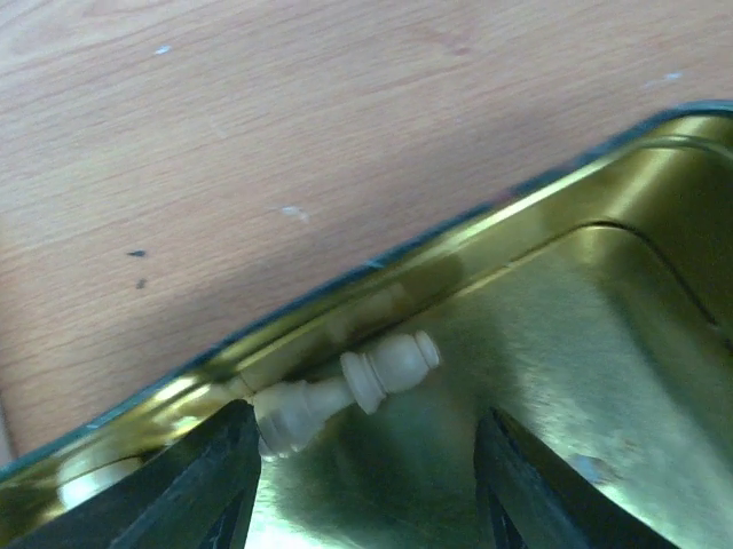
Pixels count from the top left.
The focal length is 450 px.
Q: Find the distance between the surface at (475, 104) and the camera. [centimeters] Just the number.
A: 12.5
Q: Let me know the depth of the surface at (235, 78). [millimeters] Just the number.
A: 147
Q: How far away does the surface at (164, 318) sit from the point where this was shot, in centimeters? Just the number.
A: 13.2
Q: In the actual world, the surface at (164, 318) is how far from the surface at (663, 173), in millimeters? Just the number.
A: 138
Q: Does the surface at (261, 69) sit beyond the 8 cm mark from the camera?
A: Yep
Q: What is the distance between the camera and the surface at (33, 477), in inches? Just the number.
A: 4.0
